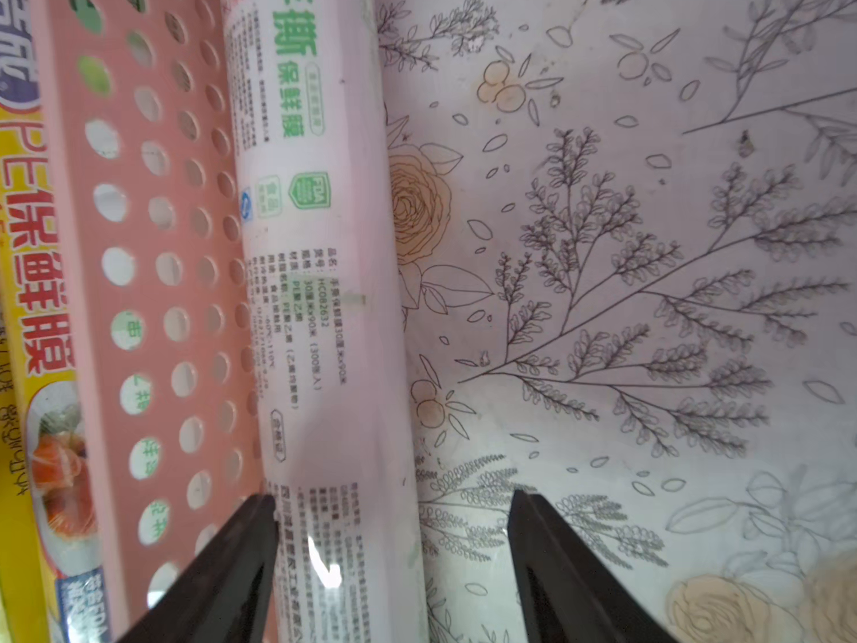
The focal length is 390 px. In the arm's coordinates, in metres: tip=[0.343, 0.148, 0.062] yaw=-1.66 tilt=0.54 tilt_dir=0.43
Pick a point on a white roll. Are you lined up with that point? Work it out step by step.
White roll: pixel (323, 291)
Going straight down, the gripper lands at: (408, 489)
Offset right in the image: about -0.021 m
Offset up in the image: about 0.052 m
Image right, in the arm's axes = (cos(yaw), sin(yaw)) = (cos(-1.66), sin(-1.66)) = (-0.089, -0.996)
Image up, in the arm's axes = (-sin(yaw), cos(yaw)) = (0.996, -0.089)
Move = offset right * image right + offset up * image up = -0.021 * (-0.089, -0.996) + 0.052 * (0.996, -0.089) = (0.054, 0.016) m
Target = tip + move = (0.343, 0.148) + (0.054, 0.016) = (0.397, 0.164) m
Length of the move = sqrt(0.054^2 + 0.016^2) = 0.056 m
Lined up (within 0.02 m)? 0.056 >= 0.02, so no
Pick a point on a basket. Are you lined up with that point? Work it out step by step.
Basket: pixel (155, 231)
Going straight down, the gripper lands at: (408, 489)
Offset right in the image: about -0.061 m
Offset up in the image: about 0.068 m
Image right, in the arm's axes = (cos(yaw), sin(yaw)) = (cos(-1.66), sin(-1.66)) = (-0.089, -0.996)
Image up, in the arm's axes = (-sin(yaw), cos(yaw)) = (0.996, -0.089)
Move = offset right * image right + offset up * image up = -0.061 * (-0.089, -0.996) + 0.068 * (0.996, -0.089) = (0.073, 0.055) m
Target = tip + move = (0.343, 0.148) + (0.073, 0.055) = (0.416, 0.203) m
Length of the move = sqrt(0.073^2 + 0.055^2) = 0.091 m
Lined up (within 0.02 m)? 0.091 >= 0.02, so no
